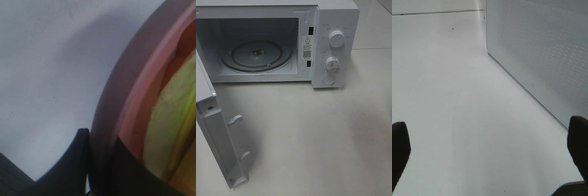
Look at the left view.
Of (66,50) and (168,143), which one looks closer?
(168,143)

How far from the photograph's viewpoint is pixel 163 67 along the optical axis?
121 millimetres

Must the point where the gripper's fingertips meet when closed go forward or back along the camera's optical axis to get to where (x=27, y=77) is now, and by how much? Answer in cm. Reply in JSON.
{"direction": "forward", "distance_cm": 12.3}

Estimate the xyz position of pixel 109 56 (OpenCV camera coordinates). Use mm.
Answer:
(17, -63, 304)

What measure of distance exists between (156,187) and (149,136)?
0.065 m

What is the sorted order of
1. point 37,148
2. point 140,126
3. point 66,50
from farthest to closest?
point 37,148, point 66,50, point 140,126

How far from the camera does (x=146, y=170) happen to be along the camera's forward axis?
77mm

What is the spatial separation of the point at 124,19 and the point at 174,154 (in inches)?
8.66

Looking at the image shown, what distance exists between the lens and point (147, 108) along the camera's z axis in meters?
0.126

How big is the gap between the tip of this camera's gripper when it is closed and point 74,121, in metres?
0.196

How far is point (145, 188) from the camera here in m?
0.064

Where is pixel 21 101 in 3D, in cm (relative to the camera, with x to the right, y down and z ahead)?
(-9.5, 0.5, 25.2)

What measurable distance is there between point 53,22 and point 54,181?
20.8 cm

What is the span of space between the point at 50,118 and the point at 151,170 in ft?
0.602

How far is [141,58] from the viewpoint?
0.078 meters

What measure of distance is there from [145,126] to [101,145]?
0.048 meters

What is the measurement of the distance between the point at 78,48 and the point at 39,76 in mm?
63

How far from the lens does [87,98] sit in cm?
31.2

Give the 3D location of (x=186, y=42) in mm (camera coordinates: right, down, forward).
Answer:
(51, -32, 118)

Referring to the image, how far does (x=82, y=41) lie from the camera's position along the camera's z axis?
26.8 centimetres

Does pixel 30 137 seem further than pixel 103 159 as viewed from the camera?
Yes

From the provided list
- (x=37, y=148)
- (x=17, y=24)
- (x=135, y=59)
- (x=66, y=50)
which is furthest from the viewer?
(x=37, y=148)

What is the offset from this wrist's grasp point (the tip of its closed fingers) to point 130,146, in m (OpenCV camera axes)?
(0.023, 0.004, 0.011)

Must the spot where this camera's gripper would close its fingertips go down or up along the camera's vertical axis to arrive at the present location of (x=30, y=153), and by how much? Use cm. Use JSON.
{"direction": "down", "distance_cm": 5.2}

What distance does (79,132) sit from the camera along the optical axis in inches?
4.31

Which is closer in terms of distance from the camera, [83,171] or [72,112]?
[83,171]

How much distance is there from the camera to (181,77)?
12.0 cm
